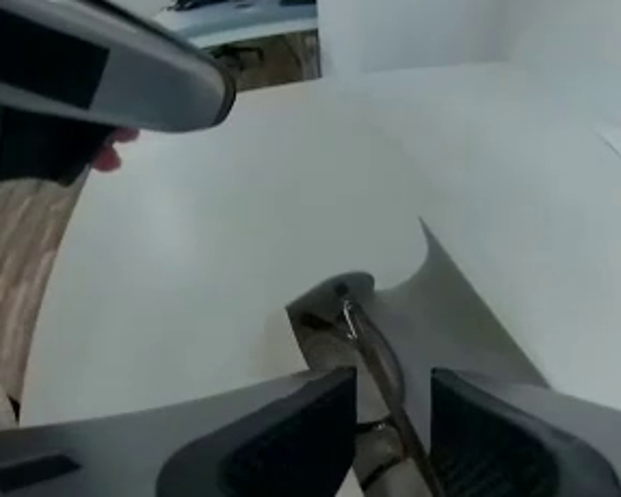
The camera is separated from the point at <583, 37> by 264 mm.
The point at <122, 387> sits 183 mm from the camera.
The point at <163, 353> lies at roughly 195 mm from the camera.
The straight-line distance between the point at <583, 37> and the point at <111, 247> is 559 mm.
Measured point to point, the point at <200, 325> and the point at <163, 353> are 27 mm apart.
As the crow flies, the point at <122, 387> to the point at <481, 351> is 204 mm.
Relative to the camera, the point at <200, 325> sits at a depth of 203 mm.
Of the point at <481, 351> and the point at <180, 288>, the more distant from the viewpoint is the point at <180, 288>.
